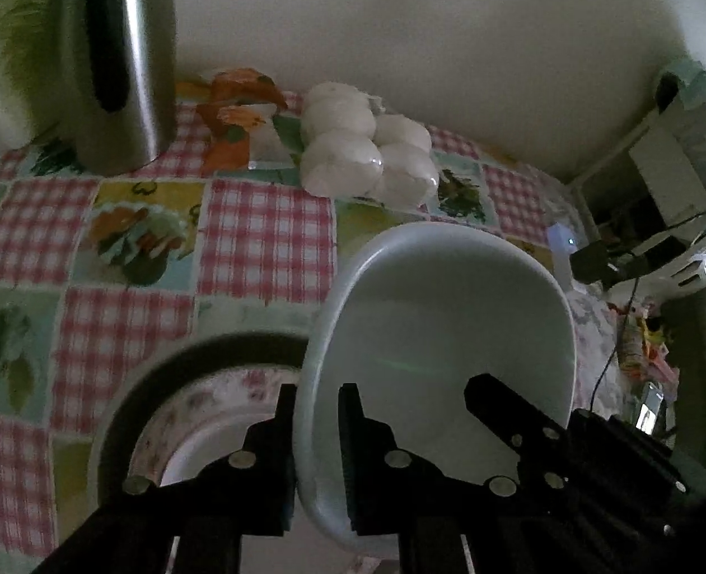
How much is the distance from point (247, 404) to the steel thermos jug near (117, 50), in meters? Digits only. 0.256
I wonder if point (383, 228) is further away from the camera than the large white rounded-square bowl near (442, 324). yes
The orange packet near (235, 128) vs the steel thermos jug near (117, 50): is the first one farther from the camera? yes
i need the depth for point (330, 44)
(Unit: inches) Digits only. 14.8
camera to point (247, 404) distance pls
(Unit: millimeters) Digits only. 216
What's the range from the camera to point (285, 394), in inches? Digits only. 4.0
